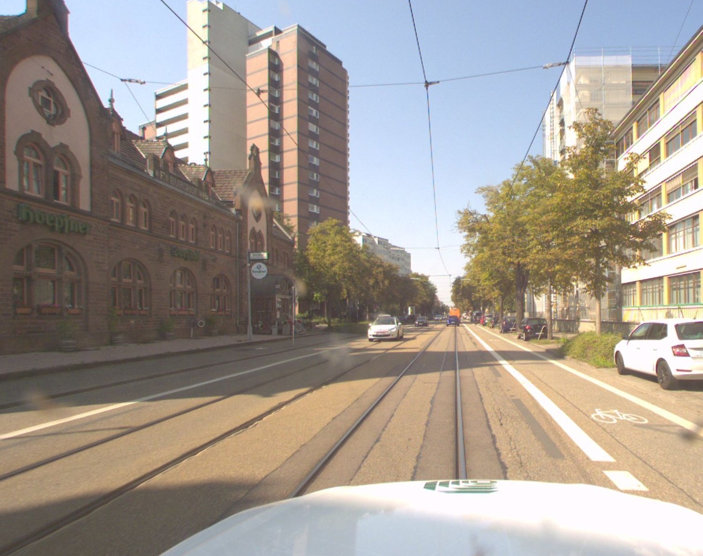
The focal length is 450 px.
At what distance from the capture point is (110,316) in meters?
21.7

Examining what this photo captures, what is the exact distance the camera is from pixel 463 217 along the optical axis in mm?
32883

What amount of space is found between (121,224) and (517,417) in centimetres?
2172

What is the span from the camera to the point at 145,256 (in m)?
24.8

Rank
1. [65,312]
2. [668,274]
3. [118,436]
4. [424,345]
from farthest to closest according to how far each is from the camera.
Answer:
1. [668,274]
2. [424,345]
3. [65,312]
4. [118,436]

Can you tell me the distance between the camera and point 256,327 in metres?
33.2

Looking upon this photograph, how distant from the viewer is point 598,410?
6305 millimetres

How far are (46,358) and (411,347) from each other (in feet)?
43.3

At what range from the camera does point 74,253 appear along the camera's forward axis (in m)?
20.4

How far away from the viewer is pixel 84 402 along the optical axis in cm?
1017

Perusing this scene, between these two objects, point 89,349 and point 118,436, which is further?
point 89,349

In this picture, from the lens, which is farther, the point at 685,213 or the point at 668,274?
the point at 668,274

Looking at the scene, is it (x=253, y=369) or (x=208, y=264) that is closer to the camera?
(x=253, y=369)

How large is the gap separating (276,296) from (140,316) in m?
10.4

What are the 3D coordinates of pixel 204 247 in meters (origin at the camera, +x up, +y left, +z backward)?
(1.69, 8.26, -29.92)

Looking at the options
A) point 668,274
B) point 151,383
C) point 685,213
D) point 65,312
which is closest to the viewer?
point 151,383

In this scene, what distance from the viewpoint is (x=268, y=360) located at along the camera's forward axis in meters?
17.8

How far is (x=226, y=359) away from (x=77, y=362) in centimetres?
459

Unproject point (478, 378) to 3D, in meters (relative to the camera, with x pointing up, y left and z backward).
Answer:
(-2.38, -3.09, -10.34)

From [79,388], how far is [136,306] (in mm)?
13150

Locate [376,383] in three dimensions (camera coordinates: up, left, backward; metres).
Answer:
(-2.38, -0.65, -10.27)

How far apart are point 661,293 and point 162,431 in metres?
40.5

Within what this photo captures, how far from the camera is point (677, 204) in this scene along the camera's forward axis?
1237 inches
